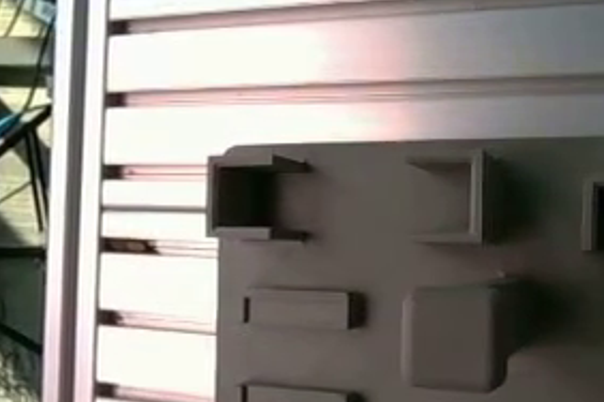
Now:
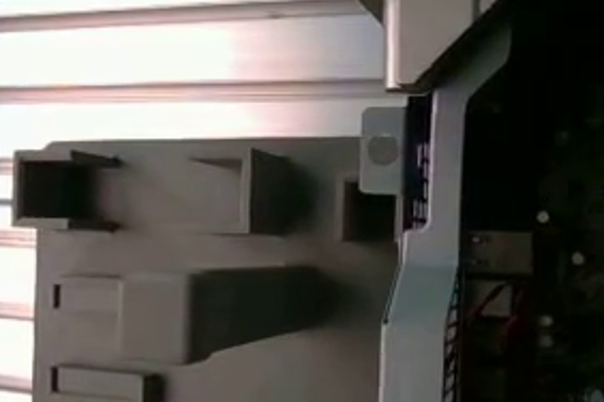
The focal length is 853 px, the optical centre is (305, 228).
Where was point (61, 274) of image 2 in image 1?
[248, 286]
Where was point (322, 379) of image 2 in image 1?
[550, 399]
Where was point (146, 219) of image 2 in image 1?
[340, 227]
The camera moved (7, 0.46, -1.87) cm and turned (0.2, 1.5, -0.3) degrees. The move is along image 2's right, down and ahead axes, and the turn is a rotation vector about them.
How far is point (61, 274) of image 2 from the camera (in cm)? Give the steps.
In image 1: (248, 286)
Lens distortion: small
Without the rotation = (248, 286) rotated by (-0.2, -1.5, 0.3) degrees = (225, 289)
Disparity in x = 225 - 61 = 164 px
Pixels from centre = 225 - 305 = -80 px
Depth = (focal length * move right - pixels from centre * move ahead) / disparity = (853 * 7 - (-80) * (-1.87)) / 164 = (5971 - 149.6) / 164 = 5821.4 / 164 = 35.5 cm
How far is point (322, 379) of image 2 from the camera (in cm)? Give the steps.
In image 1: (550, 399)
Lens distortion: small
Without the rotation = (550, 399) rotated by (-0.2, -1.5, 0.3) degrees = (525, 402)
Disparity in x = 525 - 322 = 203 px
Pixels from centre = 525 - 305 = 220 px
Depth = (focal length * move right - pixels from centre * move ahead) / disparity = (853 * 7 - 220 * (-1.87)) / 203 = (5971 - (-411.4)) / 203 = 6382.4 / 203 = 31.4 cm
